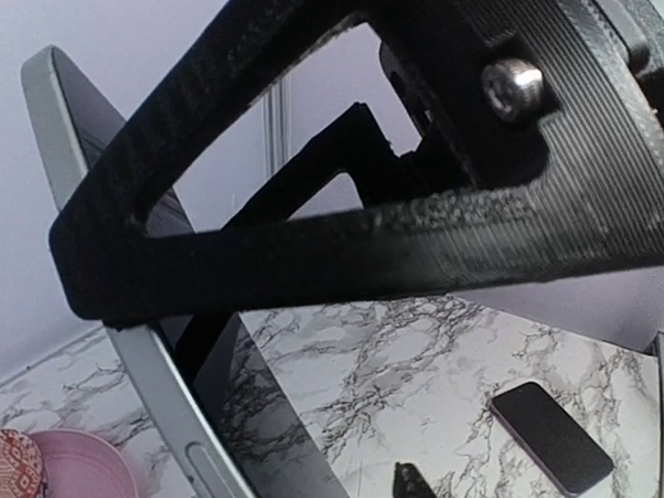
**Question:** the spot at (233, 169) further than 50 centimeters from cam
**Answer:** yes

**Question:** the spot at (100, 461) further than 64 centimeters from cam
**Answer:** no

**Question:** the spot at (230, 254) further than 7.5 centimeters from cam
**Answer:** no

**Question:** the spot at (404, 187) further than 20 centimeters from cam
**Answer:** no

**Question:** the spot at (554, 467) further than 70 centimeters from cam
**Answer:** no

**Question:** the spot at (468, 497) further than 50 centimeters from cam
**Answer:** no

